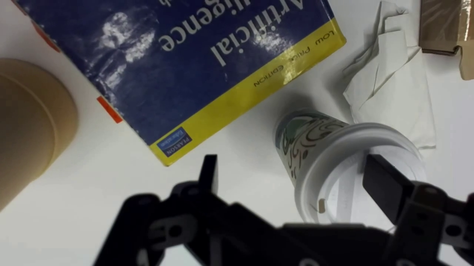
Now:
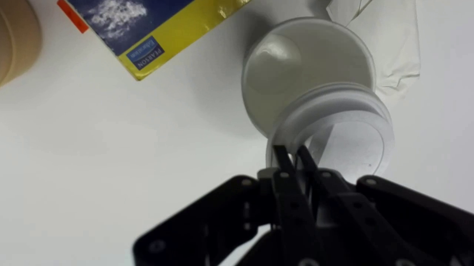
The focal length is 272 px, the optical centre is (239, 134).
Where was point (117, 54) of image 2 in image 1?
[148, 144]
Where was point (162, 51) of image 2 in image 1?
[190, 139]
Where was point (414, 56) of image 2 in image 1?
[429, 129]
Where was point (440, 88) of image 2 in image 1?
[456, 156]
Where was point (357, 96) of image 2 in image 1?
hidden
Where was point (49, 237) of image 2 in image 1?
out of view
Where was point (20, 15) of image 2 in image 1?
[63, 110]
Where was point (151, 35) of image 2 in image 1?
[180, 126]
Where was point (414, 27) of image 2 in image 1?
[427, 104]
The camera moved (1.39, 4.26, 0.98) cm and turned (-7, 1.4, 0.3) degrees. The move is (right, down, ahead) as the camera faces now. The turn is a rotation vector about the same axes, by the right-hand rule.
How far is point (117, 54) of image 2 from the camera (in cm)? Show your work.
Same point in image 1: (148, 144)
Lens distortion: small
Corrected for the turn = (148, 144) rotated by (7, -1.4, -0.3) degrees = (140, 111)
Disparity in y = 111 − 54 = 57 px
Pixels from centre = 111 − 134 = -23 px
Depth = (focal length × move down − pixels from centre × move ahead) ÷ disparity = (272 × 4.26 − (-23) × 0.98) ÷ 57 = (1158.72 − (-22.54)) ÷ 57 = 1181.26 ÷ 57 = 20.7 cm
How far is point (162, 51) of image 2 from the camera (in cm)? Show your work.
Same point in image 1: (190, 139)
Lens distortion: small
Corrected for the turn = (190, 139) rotated by (7, -1.4, -0.3) degrees = (183, 106)
Disparity in y = 106 − 51 = 55 px
Pixels from centre = 106 − 134 = -28 px
Depth = (focal length × move down − pixels from centre × move ahead) ÷ disparity = (272 × 4.26 − (-28) × 0.98) ÷ 55 = (1158.72 − (-27.44)) ÷ 55 = 1186.16 ÷ 55 = 21.6 cm
